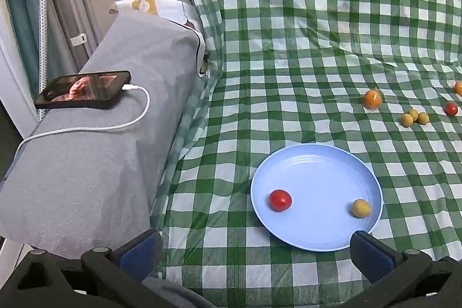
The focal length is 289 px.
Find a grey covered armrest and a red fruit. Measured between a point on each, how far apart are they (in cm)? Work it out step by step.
Grey covered armrest: pixel (110, 156), depth ≈ 31.3 cm
Red fruit: pixel (280, 200), depth ≈ 39.8 cm
Offset in the image plane ≈ 21.5 cm
Depth offset = 39.8 - 31.3 = 8.5 cm
Distance = √(offset in the image plane² + depth offset²) = √(21.5² + 8.5²) = 23.1 cm
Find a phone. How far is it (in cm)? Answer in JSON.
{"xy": [83, 90], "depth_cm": 34.8}
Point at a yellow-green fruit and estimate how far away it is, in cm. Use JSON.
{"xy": [360, 207], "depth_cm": 38.6}
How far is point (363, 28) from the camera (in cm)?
66.6
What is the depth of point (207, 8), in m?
0.587
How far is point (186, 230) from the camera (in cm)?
38.4
